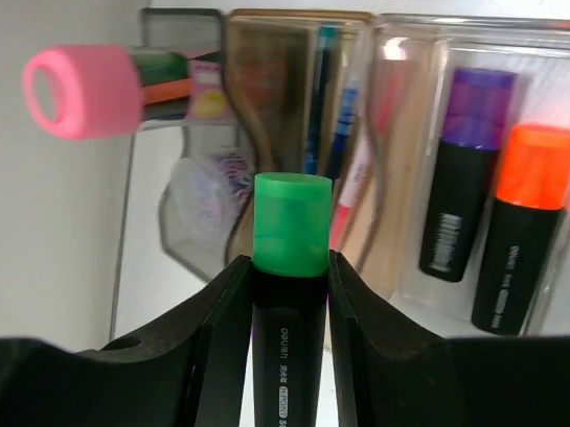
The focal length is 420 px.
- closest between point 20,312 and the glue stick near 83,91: The glue stick near 83,91.
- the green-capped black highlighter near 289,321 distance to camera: 13.1 centimetres.
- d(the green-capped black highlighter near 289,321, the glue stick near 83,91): 13.2 centimetres.
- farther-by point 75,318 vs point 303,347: 42.4 centimetres.
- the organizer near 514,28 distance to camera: 17.0 centimetres.
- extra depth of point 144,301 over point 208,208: 25.4 centimetres.
